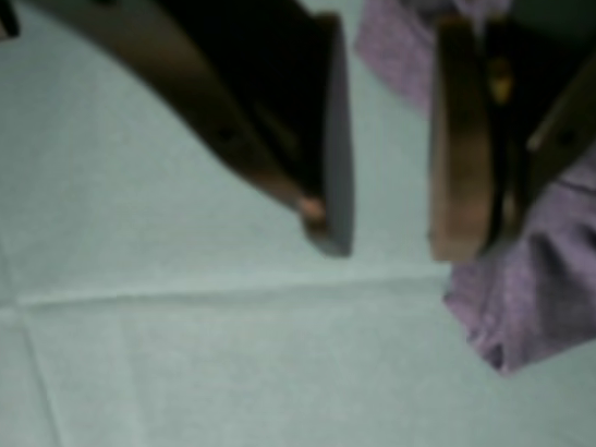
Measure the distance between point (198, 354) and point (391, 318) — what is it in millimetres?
111

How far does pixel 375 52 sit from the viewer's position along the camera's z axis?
237 millimetres

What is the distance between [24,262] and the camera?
0.353 metres

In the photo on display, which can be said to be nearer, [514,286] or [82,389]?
[514,286]

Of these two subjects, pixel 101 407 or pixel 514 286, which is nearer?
pixel 514 286

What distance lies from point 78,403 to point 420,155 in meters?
0.251

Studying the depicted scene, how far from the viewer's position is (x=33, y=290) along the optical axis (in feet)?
1.174

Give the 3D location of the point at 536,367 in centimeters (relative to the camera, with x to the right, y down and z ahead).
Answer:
(11.5, 7.1, 27.5)

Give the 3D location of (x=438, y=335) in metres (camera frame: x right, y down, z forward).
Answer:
(0.069, 0.056, 0.286)

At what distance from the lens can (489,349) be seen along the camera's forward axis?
10.72 inches

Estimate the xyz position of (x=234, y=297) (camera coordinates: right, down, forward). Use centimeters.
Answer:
(-3.2, 3.8, 31.6)

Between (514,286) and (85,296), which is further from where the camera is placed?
(85,296)

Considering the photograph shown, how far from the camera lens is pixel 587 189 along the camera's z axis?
0.206 m

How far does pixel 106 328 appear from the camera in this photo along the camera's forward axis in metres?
0.350

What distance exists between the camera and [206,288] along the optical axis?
320mm

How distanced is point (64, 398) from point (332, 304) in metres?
0.178

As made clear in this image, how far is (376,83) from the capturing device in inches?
9.93

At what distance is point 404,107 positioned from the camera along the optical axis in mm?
252

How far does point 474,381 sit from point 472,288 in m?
0.053

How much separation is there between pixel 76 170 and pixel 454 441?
23.9 centimetres

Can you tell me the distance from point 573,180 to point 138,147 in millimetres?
209
